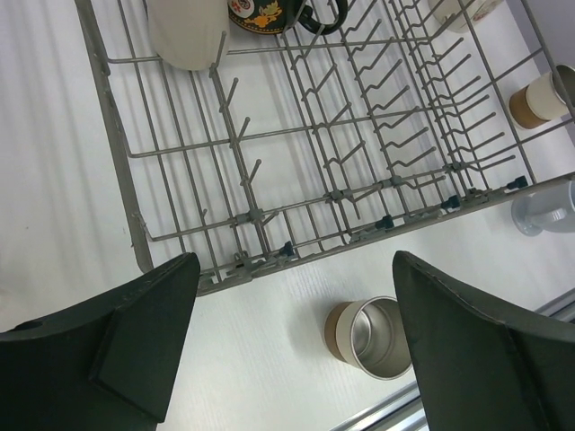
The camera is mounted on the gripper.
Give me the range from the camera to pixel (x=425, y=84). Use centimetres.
Pixel (x=425, y=84) sits about 50.2 cm away.
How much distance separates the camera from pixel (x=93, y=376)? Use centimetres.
It's 7.4 cm away.
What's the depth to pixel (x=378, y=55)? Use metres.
Depth: 0.482 m.
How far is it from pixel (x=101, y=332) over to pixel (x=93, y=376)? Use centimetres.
About 0.9 cm apart.
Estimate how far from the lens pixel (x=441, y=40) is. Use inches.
Around 22.6 in.
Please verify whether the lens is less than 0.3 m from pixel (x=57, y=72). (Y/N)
N
